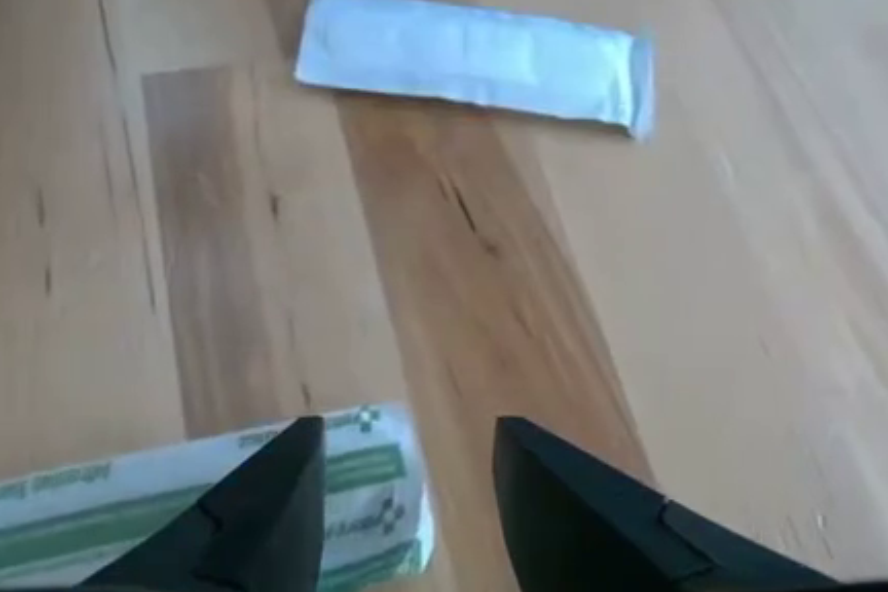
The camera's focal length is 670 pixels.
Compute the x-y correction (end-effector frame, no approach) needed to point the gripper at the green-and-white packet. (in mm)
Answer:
56 mm to the left and 20 mm down
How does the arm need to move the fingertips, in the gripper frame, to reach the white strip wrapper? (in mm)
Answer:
19 mm to the right, 60 mm up and 83 mm forward
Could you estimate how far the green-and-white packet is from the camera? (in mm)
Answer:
120 mm
